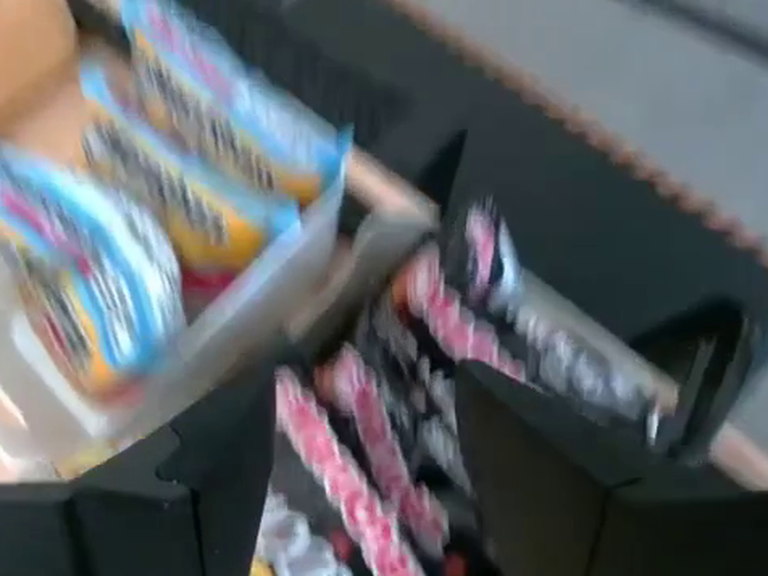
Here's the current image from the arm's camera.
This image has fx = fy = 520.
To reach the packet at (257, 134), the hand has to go left.
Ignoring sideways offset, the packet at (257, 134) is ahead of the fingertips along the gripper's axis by 14.1 cm.
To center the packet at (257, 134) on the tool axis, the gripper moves 3.8 cm to the left and 4.1 cm up.
